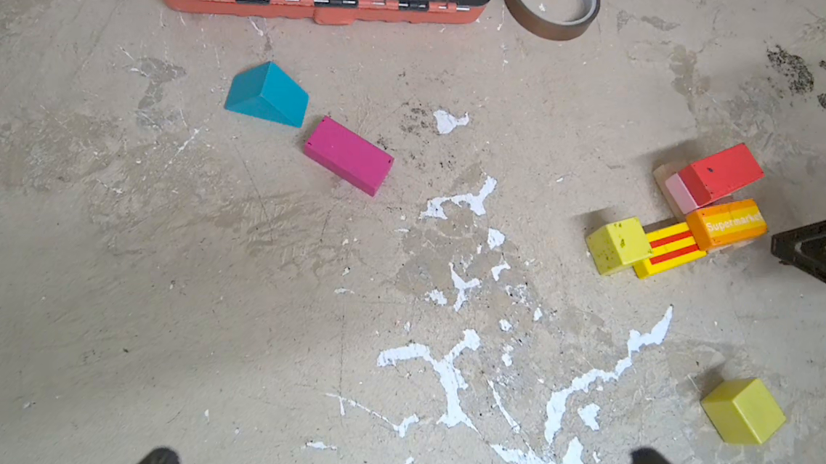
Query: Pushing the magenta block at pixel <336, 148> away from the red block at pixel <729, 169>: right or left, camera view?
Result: Left
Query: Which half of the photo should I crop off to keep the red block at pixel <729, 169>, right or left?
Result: Left
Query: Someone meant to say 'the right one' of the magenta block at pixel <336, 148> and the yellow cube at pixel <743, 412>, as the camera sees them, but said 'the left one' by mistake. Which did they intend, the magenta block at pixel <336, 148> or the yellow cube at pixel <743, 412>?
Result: The yellow cube
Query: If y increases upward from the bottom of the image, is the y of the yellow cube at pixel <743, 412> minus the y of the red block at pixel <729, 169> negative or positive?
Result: Negative
